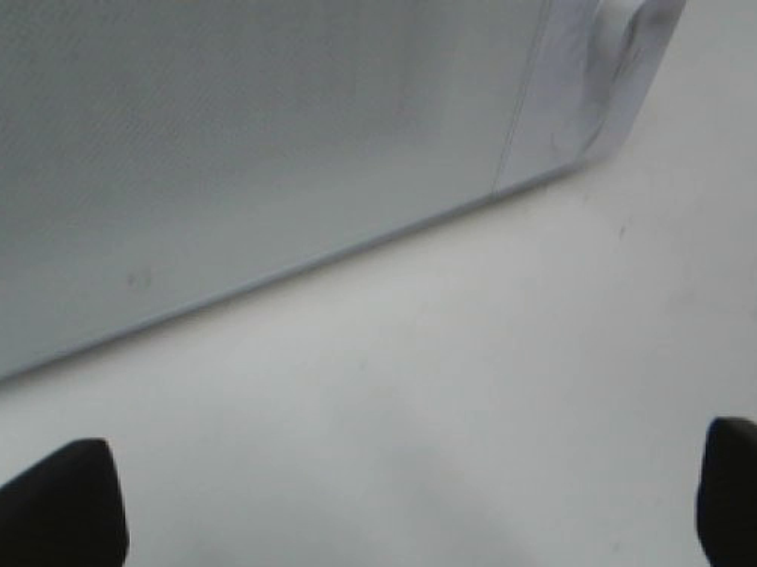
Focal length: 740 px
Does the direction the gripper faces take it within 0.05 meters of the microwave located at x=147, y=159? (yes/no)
no

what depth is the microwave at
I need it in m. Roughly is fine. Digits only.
0.21

